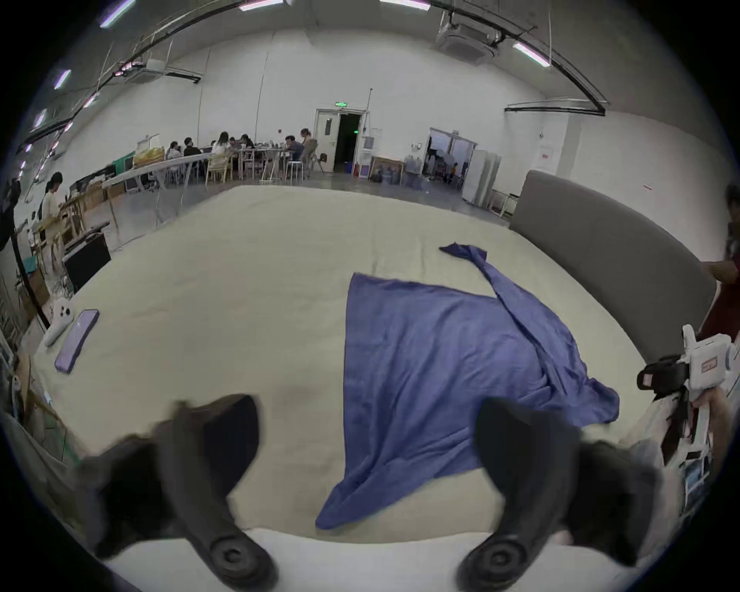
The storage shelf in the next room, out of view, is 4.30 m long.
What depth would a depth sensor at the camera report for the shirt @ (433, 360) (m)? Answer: 0.32 meters.
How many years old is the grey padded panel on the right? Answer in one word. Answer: Unknown
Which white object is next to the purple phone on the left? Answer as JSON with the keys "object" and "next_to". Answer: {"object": "white game controller", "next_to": "purple phone"}
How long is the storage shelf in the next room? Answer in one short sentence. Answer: The storage shelf in the next room is 4.30 m long.
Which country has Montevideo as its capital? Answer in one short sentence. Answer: Montevideo is the capital of Uruguay.
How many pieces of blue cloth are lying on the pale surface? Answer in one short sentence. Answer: There is one piece of blue cloth on the pale surface.
